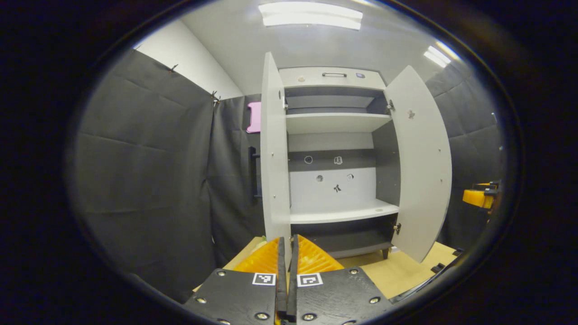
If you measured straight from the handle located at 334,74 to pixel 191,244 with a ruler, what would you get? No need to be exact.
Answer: Best guess: 167 centimetres.
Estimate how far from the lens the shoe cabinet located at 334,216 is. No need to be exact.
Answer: I'd estimate 55 centimetres.
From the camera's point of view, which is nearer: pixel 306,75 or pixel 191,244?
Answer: Pixel 306,75 is closer.
